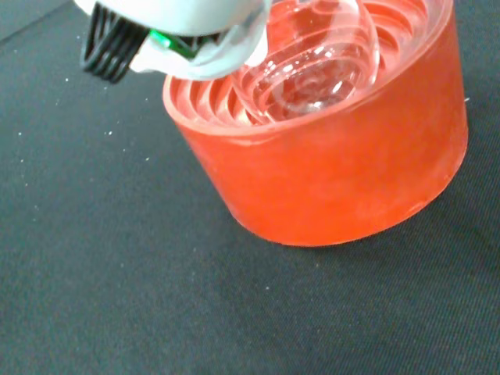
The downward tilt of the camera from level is 42°.
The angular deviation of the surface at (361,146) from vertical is 3°.
